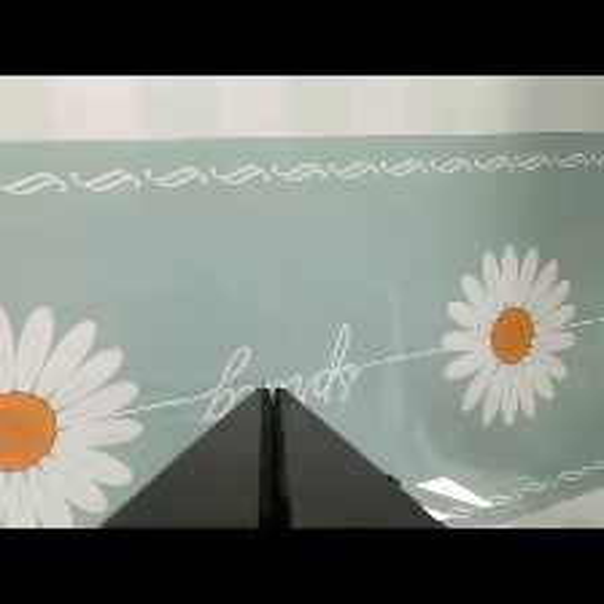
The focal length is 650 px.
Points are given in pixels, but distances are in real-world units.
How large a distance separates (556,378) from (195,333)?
0.270m

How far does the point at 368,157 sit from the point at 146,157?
0.128m

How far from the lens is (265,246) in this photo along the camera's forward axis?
34.8cm

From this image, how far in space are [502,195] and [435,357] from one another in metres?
0.114

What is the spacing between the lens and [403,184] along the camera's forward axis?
1.254 feet

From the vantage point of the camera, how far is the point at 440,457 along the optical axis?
418mm

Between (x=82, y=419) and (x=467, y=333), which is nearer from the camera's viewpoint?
(x=82, y=419)

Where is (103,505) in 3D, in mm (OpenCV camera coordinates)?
(-89, 96, 323)

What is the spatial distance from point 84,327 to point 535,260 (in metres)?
0.296

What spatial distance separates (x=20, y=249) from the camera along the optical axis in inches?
11.57

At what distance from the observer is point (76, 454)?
0.315 metres

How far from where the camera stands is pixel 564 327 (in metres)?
0.455

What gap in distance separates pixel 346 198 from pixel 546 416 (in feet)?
0.730

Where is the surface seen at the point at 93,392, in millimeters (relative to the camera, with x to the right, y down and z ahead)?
(-92, 39, 315)

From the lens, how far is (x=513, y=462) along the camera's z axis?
447mm

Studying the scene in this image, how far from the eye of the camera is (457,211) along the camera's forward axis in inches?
15.82

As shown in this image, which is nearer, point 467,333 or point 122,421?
point 122,421

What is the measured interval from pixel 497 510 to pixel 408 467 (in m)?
0.088

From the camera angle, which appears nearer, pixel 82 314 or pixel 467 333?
pixel 82 314

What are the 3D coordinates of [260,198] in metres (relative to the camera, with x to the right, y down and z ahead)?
(-0.011, -0.061, 0.343)

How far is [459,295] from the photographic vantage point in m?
0.410
